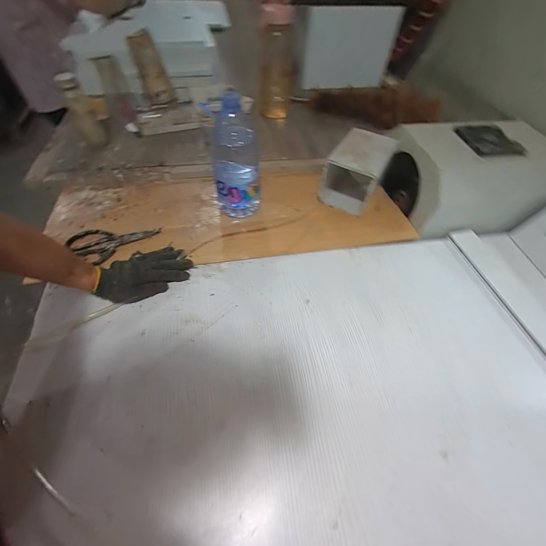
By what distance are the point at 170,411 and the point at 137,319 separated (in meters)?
0.180

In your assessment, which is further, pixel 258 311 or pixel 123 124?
pixel 123 124

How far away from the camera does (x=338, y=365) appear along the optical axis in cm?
46.0

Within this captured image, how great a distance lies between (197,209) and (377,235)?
44.8cm

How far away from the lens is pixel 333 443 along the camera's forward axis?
39.4 cm

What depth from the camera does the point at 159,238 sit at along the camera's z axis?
601mm

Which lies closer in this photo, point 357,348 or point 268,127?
point 357,348

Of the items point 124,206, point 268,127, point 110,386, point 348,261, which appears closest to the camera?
point 110,386

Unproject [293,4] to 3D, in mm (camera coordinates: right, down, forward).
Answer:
(64, -832, 818)

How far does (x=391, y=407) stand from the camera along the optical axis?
427 mm

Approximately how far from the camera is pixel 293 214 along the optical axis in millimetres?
655

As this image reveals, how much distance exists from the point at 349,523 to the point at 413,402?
0.193 meters

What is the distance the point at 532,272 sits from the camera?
0.567 m

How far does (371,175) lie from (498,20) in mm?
826

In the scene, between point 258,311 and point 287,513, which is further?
point 258,311

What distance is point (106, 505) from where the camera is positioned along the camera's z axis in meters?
0.347

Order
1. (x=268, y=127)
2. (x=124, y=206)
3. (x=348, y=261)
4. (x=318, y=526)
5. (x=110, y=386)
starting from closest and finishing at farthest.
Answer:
(x=318, y=526) < (x=110, y=386) < (x=348, y=261) < (x=124, y=206) < (x=268, y=127)

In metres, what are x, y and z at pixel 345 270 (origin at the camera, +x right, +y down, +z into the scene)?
(0.160, -0.004, 0.580)

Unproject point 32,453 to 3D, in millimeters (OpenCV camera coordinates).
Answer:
(-338, 255, 372)

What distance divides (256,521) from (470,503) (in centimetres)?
29.5

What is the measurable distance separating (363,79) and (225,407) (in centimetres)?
137.5

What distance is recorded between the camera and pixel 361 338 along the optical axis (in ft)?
1.610

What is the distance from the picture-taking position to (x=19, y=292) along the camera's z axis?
1.457 m
